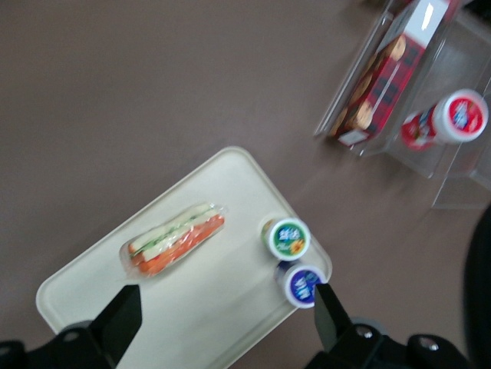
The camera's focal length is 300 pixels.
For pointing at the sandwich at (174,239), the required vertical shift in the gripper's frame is down.
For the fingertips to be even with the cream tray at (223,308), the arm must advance 0.281 m.
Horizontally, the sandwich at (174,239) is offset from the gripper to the left.
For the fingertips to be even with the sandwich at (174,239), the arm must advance 0.235 m.
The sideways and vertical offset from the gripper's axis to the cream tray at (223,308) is 0.031 m left and 0.175 m down.
